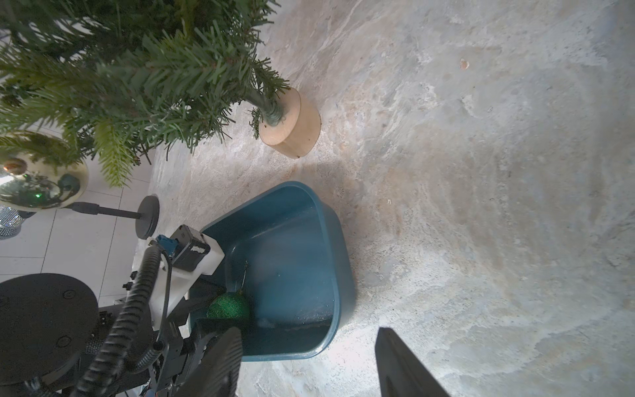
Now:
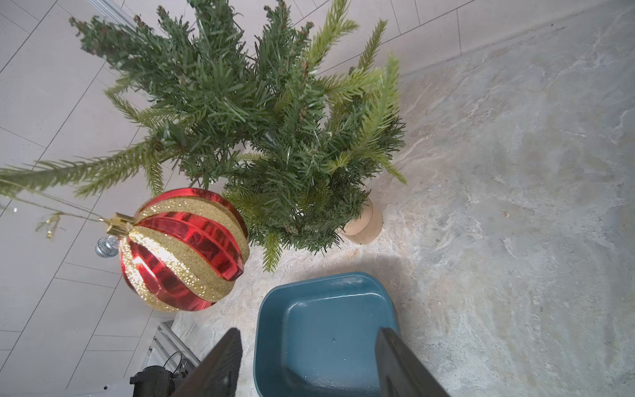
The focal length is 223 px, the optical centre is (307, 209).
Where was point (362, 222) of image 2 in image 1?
[289, 122]
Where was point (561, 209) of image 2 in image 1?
[538, 33]
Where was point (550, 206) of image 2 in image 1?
[523, 34]
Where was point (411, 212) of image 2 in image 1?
[352, 100]
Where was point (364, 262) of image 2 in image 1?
[304, 177]
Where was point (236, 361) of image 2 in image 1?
on the gripper
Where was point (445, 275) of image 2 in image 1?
[394, 165]
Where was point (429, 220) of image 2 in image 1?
[373, 103]
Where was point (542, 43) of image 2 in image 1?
out of view
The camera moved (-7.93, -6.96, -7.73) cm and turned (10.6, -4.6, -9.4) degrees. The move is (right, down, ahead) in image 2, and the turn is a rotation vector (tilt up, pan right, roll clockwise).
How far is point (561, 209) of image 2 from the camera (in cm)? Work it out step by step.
Same point in image 1: (538, 33)
Lens distortion: small, but non-square pixels can throw off triangulation
Depth ≈ 27.1 cm
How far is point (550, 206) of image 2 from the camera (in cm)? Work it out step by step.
Same point in image 1: (523, 34)
Lens distortion: small, but non-square pixels can throw off triangulation
Depth ≈ 27.8 cm
